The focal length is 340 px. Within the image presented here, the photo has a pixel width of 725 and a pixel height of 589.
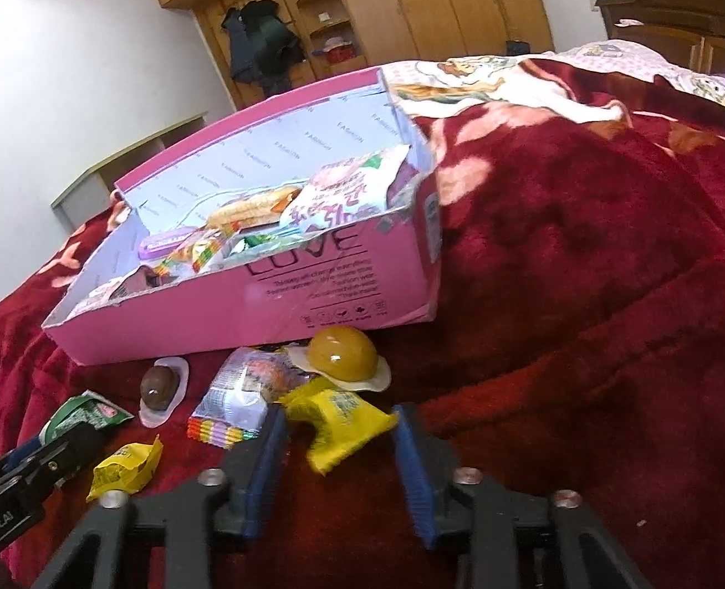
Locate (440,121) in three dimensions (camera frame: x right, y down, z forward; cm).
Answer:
(7.2, -15.7, 27.5)

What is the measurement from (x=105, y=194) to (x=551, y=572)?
166.0cm

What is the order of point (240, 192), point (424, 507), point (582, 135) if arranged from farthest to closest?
1. point (240, 192)
2. point (582, 135)
3. point (424, 507)

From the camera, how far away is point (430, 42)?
6.983ft

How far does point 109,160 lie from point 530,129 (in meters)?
1.625

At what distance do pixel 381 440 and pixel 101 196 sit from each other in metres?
1.607

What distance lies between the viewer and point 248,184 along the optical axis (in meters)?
0.273

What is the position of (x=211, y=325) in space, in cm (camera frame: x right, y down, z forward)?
(-6.9, 1.3, 14.6)

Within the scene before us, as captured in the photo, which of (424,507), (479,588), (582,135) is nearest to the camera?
(479,588)

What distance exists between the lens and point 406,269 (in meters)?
0.124

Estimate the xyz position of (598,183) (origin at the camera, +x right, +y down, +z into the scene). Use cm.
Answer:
(10.8, -5.3, 12.3)

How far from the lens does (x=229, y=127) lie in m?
0.235

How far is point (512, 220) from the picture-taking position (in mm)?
155

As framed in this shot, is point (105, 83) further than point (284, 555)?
Yes

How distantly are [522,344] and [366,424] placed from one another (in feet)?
0.204

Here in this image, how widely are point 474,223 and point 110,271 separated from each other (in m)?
0.303

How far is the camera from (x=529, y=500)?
0.216 feet

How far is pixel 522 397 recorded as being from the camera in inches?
3.83

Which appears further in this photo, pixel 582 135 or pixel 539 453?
pixel 582 135

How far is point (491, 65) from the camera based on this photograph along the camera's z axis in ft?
2.318

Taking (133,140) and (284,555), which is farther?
(133,140)

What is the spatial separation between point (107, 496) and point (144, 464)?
0.223 ft

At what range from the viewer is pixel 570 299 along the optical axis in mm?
111
